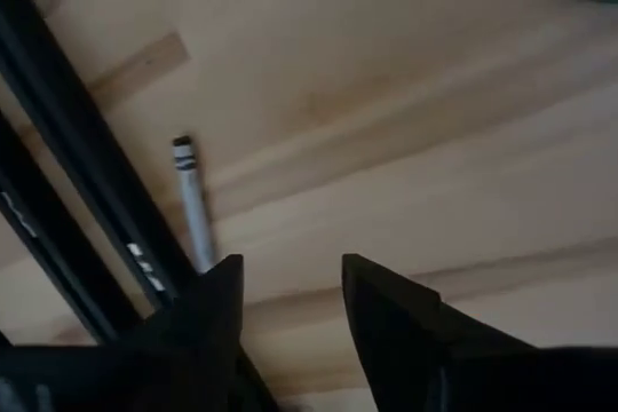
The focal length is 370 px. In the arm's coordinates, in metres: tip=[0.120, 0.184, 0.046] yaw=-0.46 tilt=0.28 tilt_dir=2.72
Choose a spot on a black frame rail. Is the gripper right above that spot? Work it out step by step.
Black frame rail: pixel (93, 155)
Spot straight below the gripper: (324, 209)
Error right in the image ≈ -0.102 m
Error up in the image ≈ 0.021 m
Image right, in the arm's axes = (cos(yaw), sin(yaw)) = (cos(-0.46), sin(-0.46)) = (0.896, -0.444)
Image up, in the arm's axes = (-sin(yaw), cos(yaw)) = (0.444, 0.896)
Move = error right × image right + error up × image up = -0.102 × (0.896, -0.444) + 0.021 × (0.444, 0.896) = (-0.082, 0.064) m
Target = tip + move = (0.120, 0.184) + (-0.082, 0.064) = (0.038, 0.248) m
Length of the move = √((-0.082)² + 0.064²) = 0.104 m
Lined up (within 0.02 m)? 0.104 ≥ 0.02, so no
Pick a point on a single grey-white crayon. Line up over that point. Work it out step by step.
Single grey-white crayon: pixel (192, 196)
Spot straight below the gripper: (324, 209)
Error right in the image ≈ -0.059 m
Error up in the image ≈ 0.002 m
Image right, in the arm's axes = (cos(yaw), sin(yaw)) = (cos(-0.46), sin(-0.46)) = (0.896, -0.444)
Image up, in the arm's axes = (-sin(yaw), cos(yaw)) = (0.444, 0.896)
Move = error right × image right + error up × image up = -0.059 × (0.896, -0.444) + 0.002 × (0.444, 0.896) = (-0.052, 0.028) m
Target = tip + move = (0.120, 0.184) + (-0.052, 0.028) = (0.068, 0.212) m
Length of the move = √((-0.052)² + 0.028²) = 0.059 m
Lined up before moving (within 0.02 m)? 0.059 ≥ 0.02, so no
